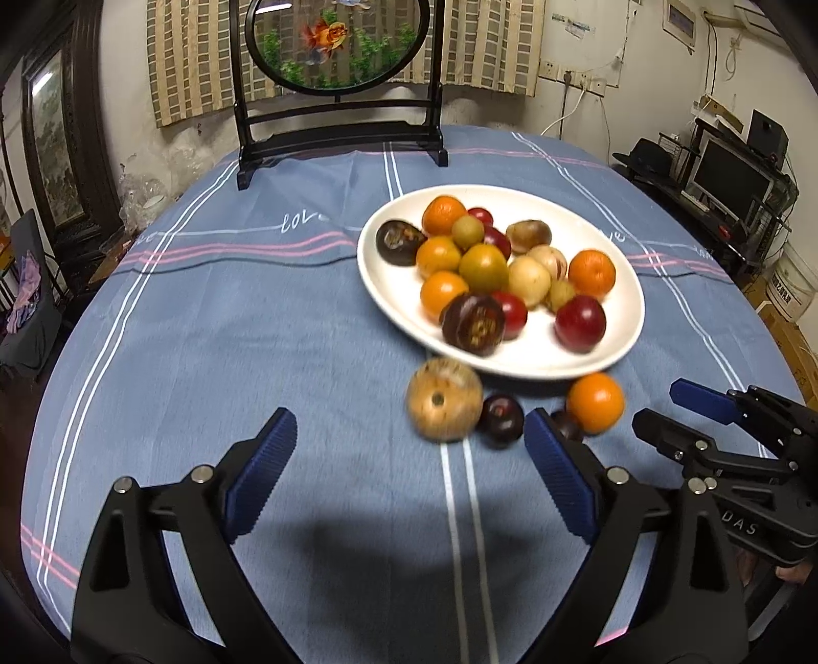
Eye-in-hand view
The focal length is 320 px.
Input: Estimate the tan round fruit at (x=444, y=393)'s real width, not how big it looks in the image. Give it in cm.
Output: 4.2
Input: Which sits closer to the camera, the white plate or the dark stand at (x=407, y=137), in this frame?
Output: white plate
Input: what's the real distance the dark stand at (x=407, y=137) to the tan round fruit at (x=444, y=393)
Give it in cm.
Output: 50.4
